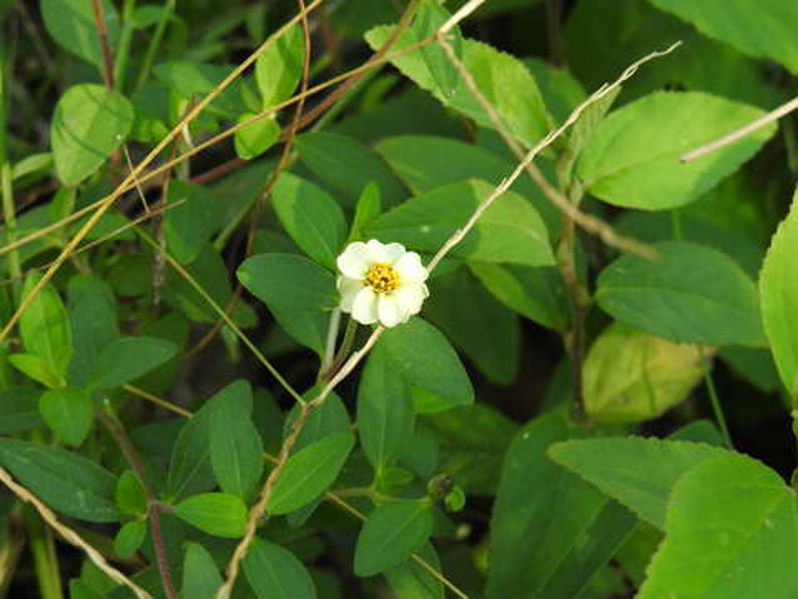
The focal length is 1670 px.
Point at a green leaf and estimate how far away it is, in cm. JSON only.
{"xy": [657, 152], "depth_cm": 33.3}
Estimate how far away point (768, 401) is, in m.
0.44
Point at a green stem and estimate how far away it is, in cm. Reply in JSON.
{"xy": [715, 400], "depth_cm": 34.7}
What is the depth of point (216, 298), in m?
0.34
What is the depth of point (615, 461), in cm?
30.6
